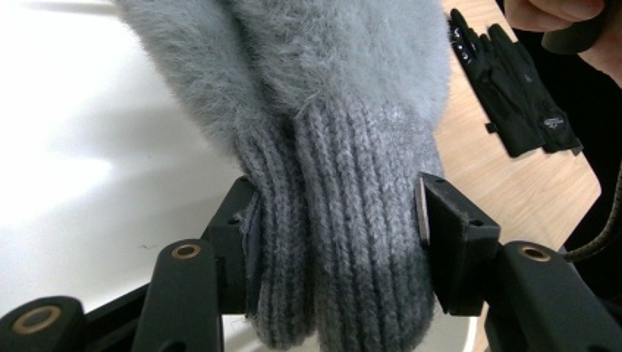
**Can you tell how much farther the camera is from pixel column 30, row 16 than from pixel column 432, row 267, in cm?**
9.2cm

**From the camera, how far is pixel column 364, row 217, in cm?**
7.7cm

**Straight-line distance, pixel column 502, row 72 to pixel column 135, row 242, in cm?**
48.8cm

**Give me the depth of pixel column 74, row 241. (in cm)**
15.4cm

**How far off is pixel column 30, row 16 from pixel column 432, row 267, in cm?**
23.5cm

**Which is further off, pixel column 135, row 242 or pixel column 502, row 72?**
Pixel column 502, row 72

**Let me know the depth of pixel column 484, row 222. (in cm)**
7.0cm

